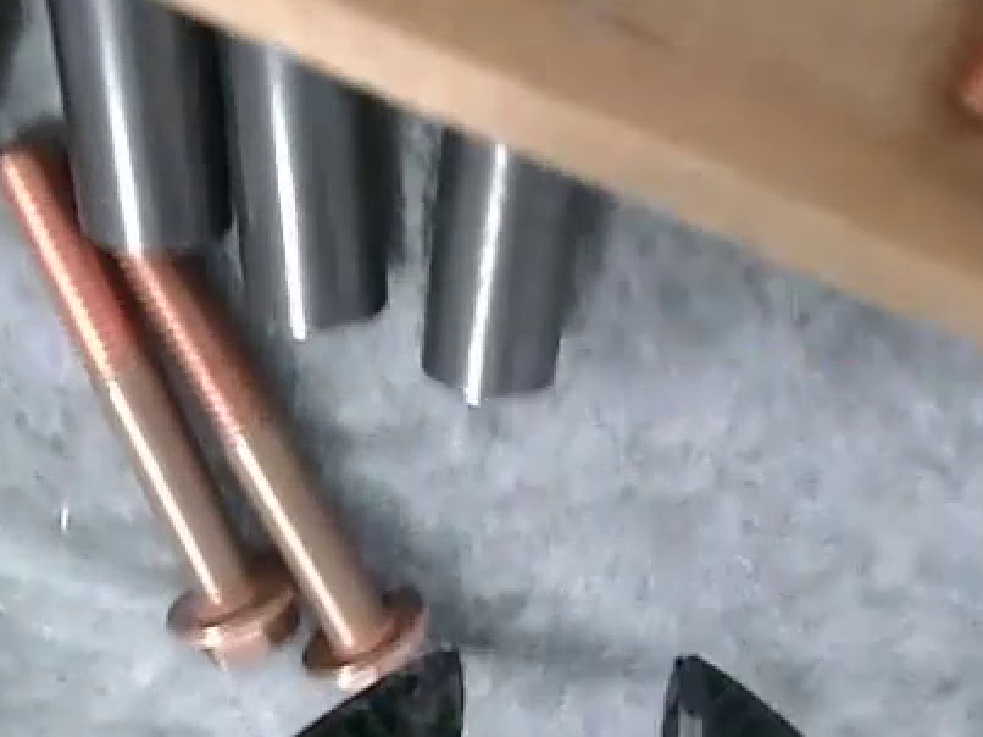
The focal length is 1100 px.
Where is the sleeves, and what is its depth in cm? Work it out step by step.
Pixel: (303, 172)
Edge pixels: (234, 192), (394, 176)
Span in pixels = √((394 - 234)² + (192 - 176)²) = 161 px
True span ≈ 2.0 cm
Distance from the camera = focal length · true span / span in pixels = 1100 · 2.0 / 161 = 13.7 cm
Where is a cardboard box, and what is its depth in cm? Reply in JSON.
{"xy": [740, 198], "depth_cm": 10.2}
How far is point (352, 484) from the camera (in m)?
0.17
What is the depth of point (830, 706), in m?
0.19
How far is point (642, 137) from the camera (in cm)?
9.9
